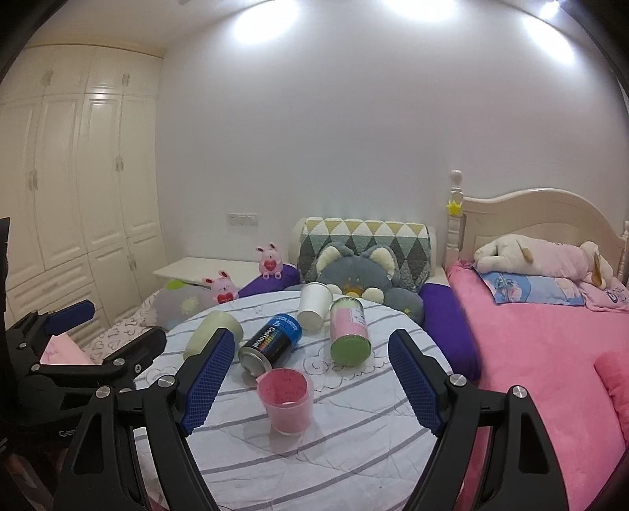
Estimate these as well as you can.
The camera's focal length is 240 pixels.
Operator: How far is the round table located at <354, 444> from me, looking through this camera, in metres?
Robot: 0.228
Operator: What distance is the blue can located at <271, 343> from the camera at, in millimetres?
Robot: 353
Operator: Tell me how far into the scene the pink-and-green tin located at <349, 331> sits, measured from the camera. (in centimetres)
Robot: 36.0
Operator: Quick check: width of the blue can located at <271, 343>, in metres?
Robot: 0.062
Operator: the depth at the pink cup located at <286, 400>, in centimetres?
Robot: 25.6
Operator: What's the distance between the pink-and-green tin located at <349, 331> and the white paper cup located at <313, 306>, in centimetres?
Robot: 12.5
